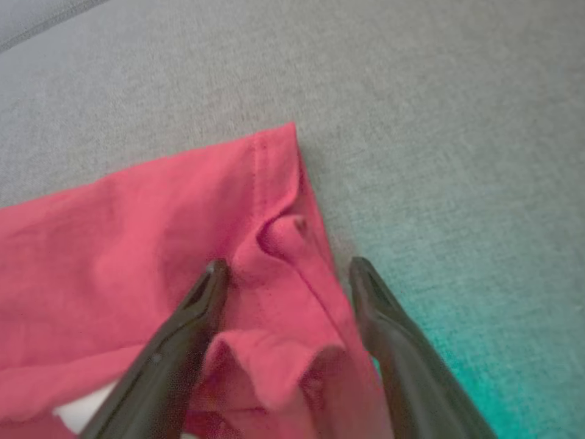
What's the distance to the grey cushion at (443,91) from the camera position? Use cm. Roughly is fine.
13 centimeters.

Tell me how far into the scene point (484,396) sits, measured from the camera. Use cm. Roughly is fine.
8 centimeters.

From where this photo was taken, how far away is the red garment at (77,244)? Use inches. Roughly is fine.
4 inches.

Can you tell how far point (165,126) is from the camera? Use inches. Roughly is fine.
6 inches.

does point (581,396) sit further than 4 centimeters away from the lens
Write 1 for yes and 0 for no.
1

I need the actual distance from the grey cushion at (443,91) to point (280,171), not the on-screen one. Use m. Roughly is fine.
0.08 meters.

